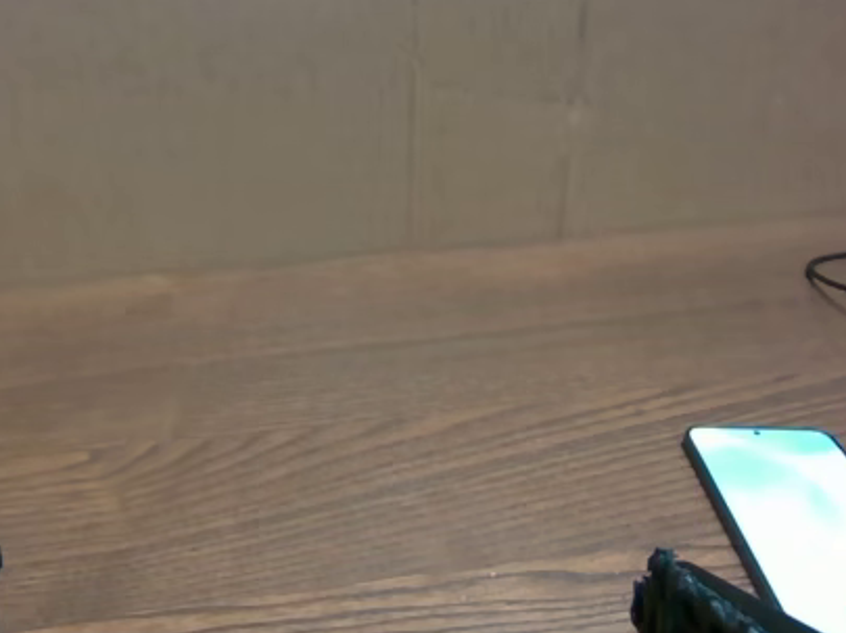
the phone at (838, 563) left/right of gripper:
right
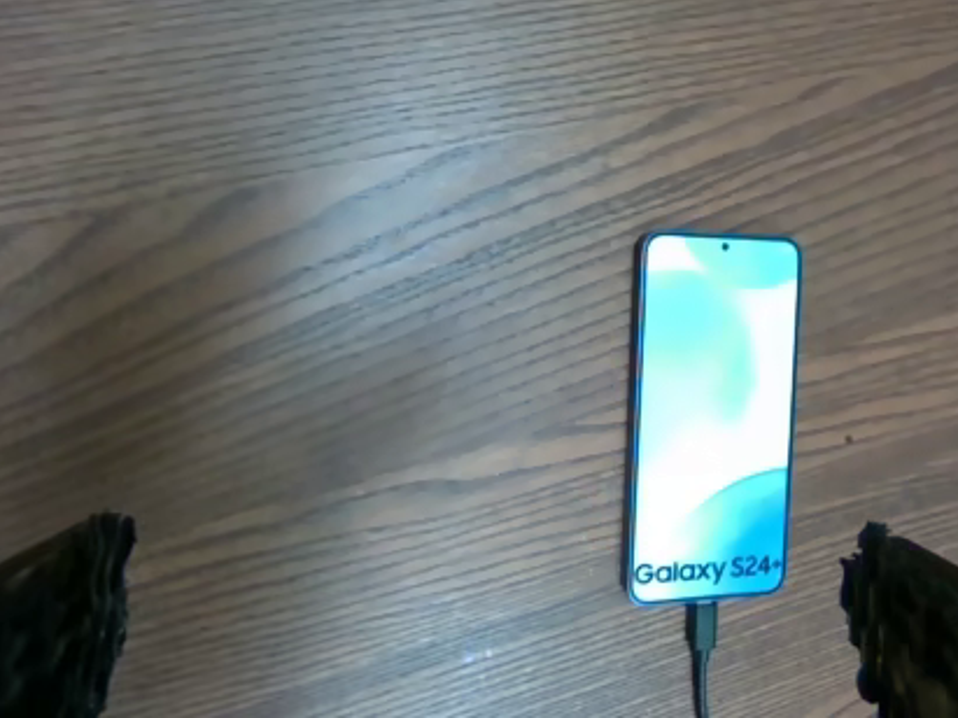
the phone at (719, 278) left/right of gripper:
right
